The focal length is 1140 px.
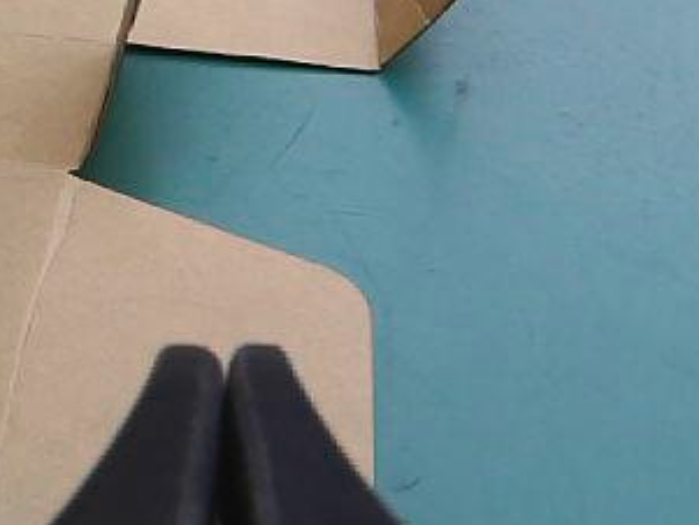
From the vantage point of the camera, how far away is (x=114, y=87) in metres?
0.424

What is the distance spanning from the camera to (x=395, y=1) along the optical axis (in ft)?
1.588

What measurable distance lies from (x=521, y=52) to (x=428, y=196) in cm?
10.5

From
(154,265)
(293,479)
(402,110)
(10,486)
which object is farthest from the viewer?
(402,110)

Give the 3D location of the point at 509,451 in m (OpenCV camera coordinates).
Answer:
(0.043, 0.051, 0.334)

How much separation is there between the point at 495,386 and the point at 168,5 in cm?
21.8

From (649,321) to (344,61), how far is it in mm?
155

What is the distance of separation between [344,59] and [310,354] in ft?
0.511

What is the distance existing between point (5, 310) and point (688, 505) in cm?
19.7

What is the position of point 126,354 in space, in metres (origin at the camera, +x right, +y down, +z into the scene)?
(-0.064, 0.027, 0.332)

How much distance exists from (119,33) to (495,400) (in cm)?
21.0

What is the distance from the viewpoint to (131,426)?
0.100 metres

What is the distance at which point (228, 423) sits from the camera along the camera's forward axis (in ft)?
0.334

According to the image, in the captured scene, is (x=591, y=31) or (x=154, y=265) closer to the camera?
(x=154, y=265)

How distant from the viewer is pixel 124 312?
343 millimetres

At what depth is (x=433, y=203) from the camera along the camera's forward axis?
1.319ft

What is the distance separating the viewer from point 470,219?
0.399 metres

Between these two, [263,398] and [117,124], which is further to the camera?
[117,124]

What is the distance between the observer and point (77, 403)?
0.318 meters

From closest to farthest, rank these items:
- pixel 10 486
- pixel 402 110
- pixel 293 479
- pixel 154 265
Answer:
pixel 293 479 → pixel 10 486 → pixel 154 265 → pixel 402 110

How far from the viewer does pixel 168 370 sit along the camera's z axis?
0.112m

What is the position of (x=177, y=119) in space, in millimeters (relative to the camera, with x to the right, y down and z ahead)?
(-63, -52, 415)

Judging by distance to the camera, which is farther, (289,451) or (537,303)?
(537,303)
